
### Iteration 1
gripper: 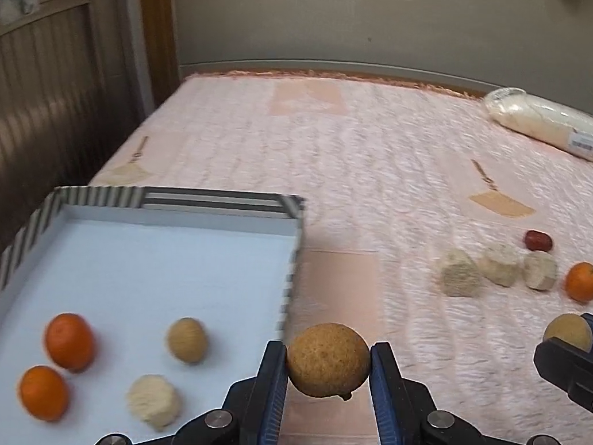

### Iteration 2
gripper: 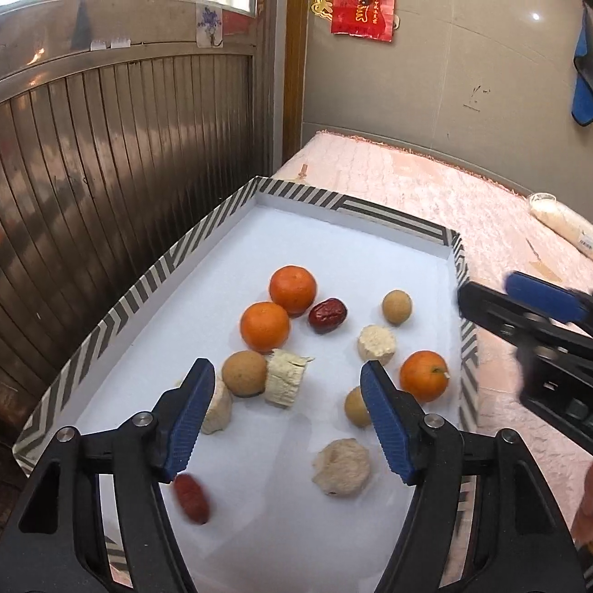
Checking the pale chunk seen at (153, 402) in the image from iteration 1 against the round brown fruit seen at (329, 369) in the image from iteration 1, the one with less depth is the round brown fruit.
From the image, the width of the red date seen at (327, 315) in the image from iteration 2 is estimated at 0.028 m.
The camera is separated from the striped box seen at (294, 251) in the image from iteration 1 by 0.203 m.
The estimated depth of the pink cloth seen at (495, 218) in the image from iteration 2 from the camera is 0.358 m.
